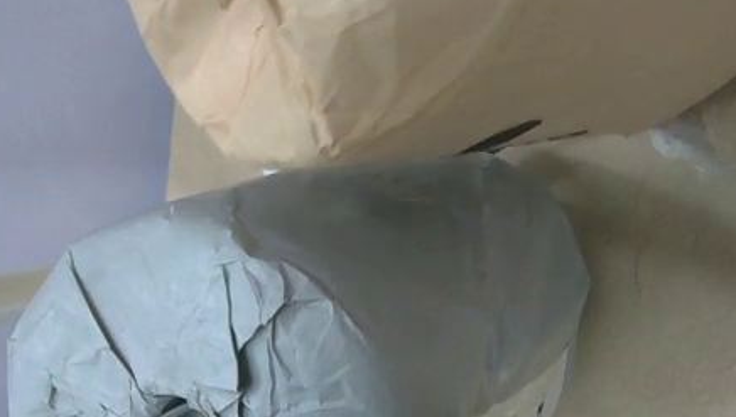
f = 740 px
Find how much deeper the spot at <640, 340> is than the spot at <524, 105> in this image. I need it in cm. Something like 10.8 centimeters.
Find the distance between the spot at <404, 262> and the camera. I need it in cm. Maybe 12.8 centimeters.
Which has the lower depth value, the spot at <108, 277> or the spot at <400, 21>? Looks like the spot at <400, 21>.
